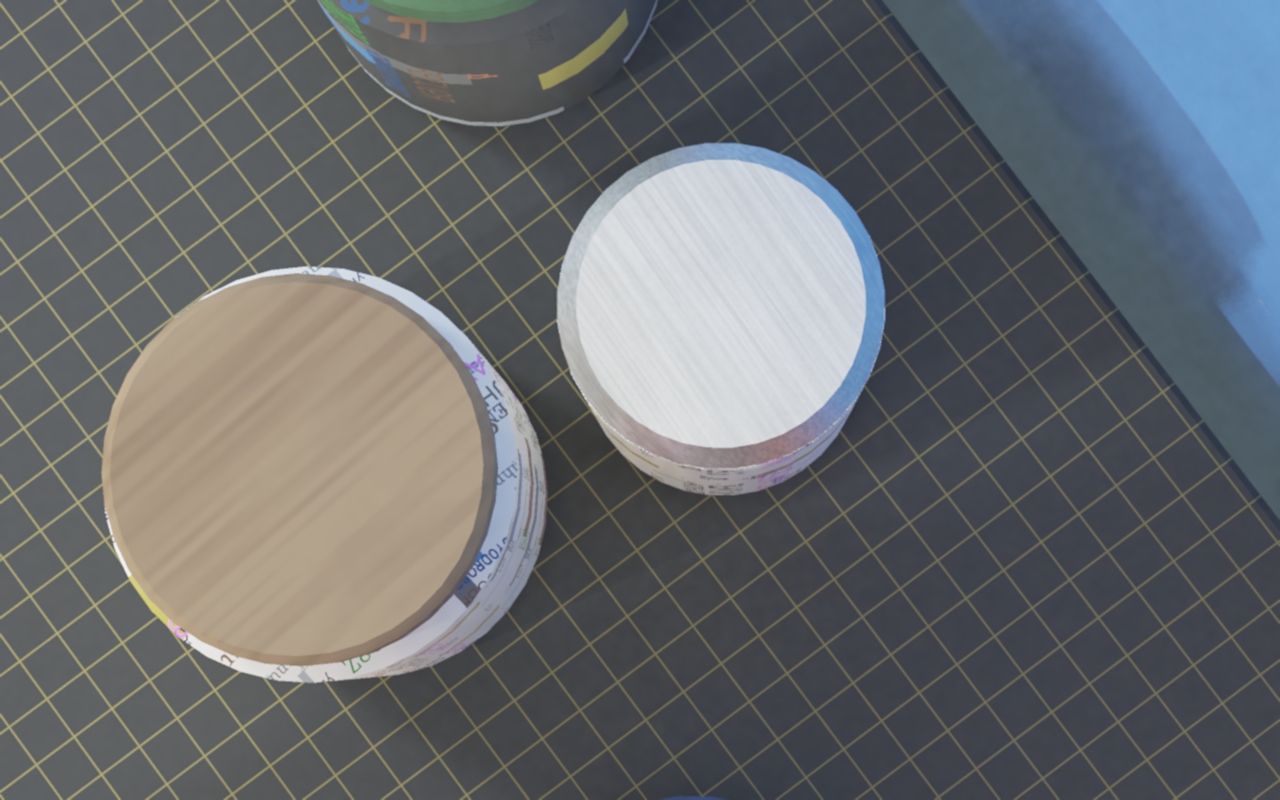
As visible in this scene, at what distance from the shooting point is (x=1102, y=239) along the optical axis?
85.0cm

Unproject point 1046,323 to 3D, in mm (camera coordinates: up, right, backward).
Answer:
(18, 96, -766)

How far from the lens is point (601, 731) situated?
2.498 feet

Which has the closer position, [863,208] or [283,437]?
[283,437]

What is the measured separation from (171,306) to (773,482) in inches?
5.95

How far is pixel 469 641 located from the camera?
0.743m

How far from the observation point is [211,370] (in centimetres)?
63.3

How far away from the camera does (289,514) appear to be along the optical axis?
0.631m

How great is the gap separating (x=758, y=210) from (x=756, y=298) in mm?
18

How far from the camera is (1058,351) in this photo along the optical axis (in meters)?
0.765

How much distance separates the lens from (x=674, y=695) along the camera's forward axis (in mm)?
762

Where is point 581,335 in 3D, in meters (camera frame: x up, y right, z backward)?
(0.013, -0.012, -0.646)

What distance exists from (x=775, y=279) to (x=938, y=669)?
15.1 cm

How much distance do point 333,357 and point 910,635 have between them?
0.621 feet

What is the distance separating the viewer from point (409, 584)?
2.064 ft

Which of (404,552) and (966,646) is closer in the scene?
(404,552)
